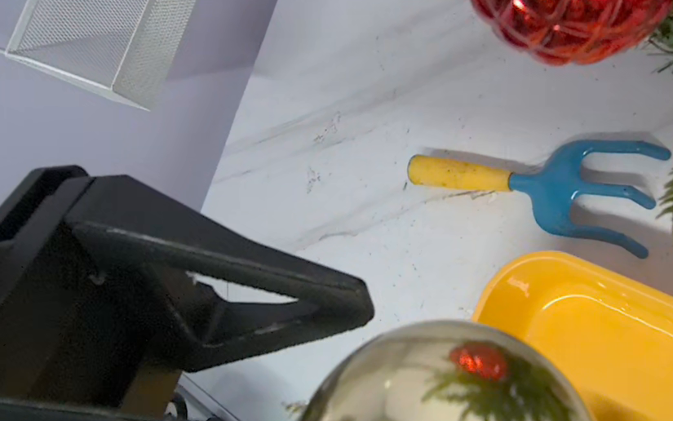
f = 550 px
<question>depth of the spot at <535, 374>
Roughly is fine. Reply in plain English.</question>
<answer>Close to 0.09 metres.</answer>
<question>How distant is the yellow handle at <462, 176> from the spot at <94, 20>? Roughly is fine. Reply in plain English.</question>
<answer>The distance is about 0.40 metres.</answer>
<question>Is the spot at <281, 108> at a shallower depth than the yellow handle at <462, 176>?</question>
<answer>no</answer>
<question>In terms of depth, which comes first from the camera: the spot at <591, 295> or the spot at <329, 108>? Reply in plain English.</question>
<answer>Going with the spot at <591, 295>.</answer>
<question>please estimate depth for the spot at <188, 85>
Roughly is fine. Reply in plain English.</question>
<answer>The spot at <188, 85> sits about 0.73 metres away.</answer>
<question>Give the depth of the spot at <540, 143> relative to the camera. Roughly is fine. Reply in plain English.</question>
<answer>That's 0.43 metres.</answer>
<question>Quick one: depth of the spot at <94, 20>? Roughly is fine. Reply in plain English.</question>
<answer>It's roughly 0.59 metres from the lens.</answer>
